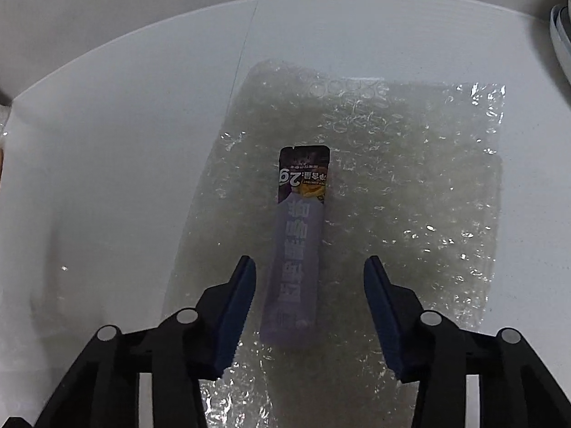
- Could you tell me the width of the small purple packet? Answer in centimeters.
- Approximately 2.1 cm.
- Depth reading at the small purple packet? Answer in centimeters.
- Approximately 12.5 cm.
